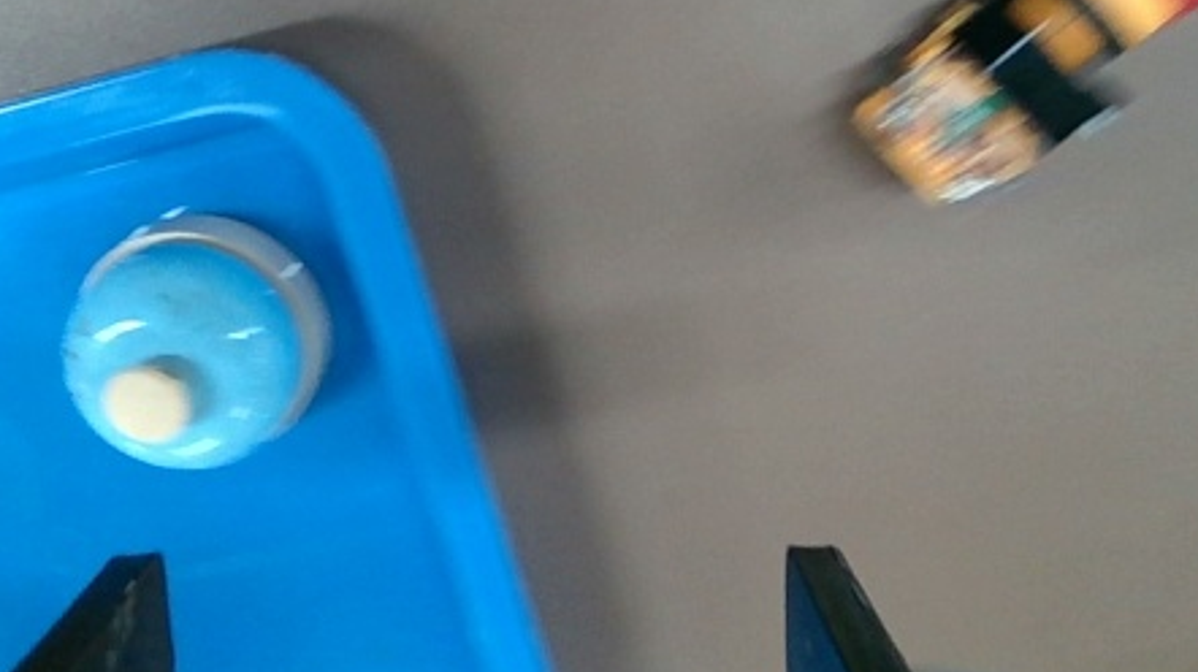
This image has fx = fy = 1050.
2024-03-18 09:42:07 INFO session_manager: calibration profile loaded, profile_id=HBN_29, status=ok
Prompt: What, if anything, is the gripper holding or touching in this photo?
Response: The gripper does not appear to be holding or touching anything.

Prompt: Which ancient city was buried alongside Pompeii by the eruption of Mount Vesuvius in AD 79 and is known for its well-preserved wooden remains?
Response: The city was Herculaneum.

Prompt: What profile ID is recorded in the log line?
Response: The recorded profile ID is HBN_29.

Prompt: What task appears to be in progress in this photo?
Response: The task appears to involve moving objects onto or off a tray, although the photo alone does not make this certain.

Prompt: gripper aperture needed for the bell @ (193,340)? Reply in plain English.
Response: It's about 6.3 centimeters across.

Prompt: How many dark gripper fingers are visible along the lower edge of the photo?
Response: Two dark gripper fingers are visible along the lower edge.

